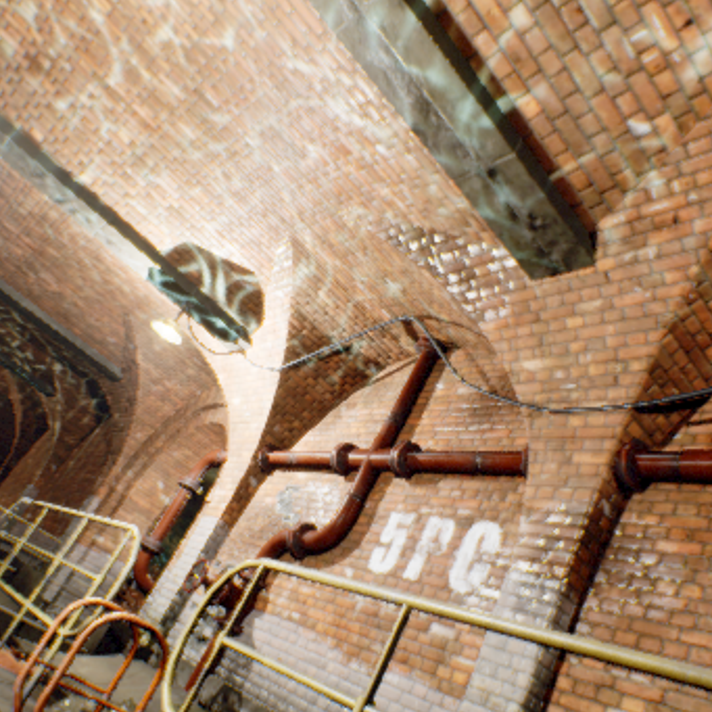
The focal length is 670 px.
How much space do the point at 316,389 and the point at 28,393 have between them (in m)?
14.0

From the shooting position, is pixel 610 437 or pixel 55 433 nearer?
pixel 610 437

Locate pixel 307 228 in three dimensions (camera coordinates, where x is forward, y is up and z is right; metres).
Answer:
(6.93, 1.29, -0.49)

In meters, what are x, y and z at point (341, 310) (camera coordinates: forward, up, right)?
(7.75, 0.52, -0.17)

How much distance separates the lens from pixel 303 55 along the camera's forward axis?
492 cm

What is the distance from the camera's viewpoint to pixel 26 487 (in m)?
17.4

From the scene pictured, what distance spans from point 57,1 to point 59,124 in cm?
142

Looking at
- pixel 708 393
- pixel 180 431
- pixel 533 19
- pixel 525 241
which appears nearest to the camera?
pixel 533 19

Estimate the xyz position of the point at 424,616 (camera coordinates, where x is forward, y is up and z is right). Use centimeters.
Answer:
(520, -208, 55)

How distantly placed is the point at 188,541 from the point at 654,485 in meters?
5.88

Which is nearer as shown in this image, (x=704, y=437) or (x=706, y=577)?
(x=706, y=577)

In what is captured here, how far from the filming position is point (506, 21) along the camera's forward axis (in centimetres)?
396

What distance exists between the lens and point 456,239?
18.7ft

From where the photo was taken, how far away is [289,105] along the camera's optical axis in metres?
5.56

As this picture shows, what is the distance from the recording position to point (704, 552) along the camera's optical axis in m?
4.02

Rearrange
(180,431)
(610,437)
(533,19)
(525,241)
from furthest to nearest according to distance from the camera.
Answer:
1. (180,431)
2. (525,241)
3. (610,437)
4. (533,19)

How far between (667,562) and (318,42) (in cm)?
414

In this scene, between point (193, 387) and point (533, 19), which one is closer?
point (533, 19)

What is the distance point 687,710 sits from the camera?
11.5 ft

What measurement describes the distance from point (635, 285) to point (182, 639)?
11.9ft

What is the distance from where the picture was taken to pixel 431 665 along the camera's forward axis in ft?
15.9

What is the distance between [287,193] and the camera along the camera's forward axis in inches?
260

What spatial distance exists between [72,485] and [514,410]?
11.7 m
